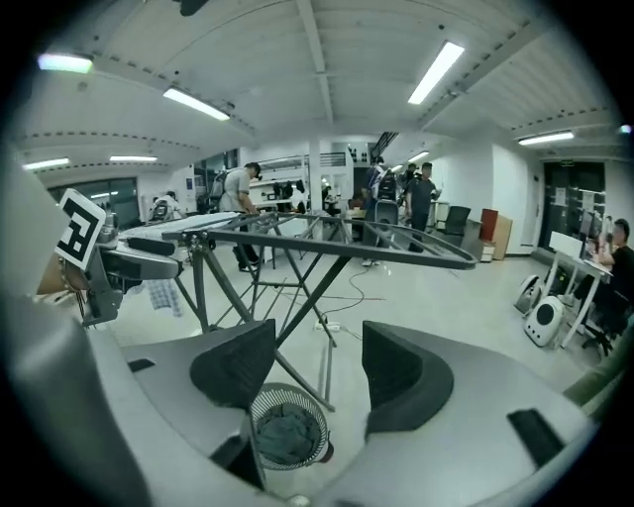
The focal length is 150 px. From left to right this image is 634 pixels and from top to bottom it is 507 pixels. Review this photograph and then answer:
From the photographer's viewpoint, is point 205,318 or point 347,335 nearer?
point 205,318

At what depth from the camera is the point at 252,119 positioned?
246.1cm

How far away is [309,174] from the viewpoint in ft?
10.48

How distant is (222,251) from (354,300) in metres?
3.28

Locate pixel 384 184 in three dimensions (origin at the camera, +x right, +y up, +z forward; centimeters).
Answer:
(85.6, 83.2, 172.6)

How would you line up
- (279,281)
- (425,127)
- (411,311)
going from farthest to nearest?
(425,127)
(279,281)
(411,311)

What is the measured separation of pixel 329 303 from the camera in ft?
4.62

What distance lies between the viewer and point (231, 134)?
2865mm

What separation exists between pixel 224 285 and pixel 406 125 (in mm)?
4276

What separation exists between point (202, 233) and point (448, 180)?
16.888ft

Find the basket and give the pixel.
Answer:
(286, 428)

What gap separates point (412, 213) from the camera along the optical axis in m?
2.43

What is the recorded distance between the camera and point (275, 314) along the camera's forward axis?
1276mm

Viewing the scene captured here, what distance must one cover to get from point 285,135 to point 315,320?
12.796 ft

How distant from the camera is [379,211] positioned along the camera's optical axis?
1.75 metres

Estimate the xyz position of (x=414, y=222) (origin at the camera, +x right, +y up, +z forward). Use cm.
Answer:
(177.7, 50.4, 244.1)

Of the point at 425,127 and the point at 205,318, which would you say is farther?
the point at 425,127

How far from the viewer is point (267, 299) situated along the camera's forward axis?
1.50 meters
